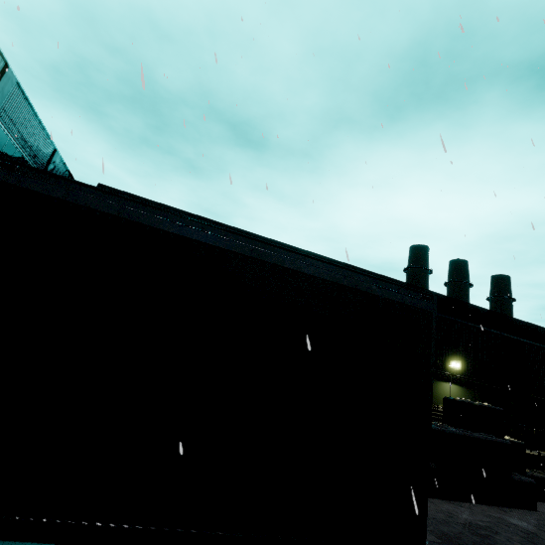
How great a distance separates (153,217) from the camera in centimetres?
327

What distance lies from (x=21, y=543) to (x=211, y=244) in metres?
4.56

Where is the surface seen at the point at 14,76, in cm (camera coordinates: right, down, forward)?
(-1450, -1106, 1795)

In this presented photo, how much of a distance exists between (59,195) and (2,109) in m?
21.9

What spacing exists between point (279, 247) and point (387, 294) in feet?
4.87

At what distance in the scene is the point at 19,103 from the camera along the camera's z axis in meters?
19.4

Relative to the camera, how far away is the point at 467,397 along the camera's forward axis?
48.4ft

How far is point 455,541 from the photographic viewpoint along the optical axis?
6465 mm

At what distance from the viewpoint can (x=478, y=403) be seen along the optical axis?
1150 cm

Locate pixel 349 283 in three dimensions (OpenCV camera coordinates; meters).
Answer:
(0.93, 0.12, 3.79)

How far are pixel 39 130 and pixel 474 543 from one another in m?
29.8

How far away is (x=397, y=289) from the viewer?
4.04m

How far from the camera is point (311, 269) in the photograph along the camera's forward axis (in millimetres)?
3676

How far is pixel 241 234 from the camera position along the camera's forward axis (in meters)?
3.53

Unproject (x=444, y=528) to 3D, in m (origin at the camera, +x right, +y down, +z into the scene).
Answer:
(3.76, 5.57, 7.02)

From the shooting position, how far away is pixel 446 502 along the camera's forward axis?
891 cm
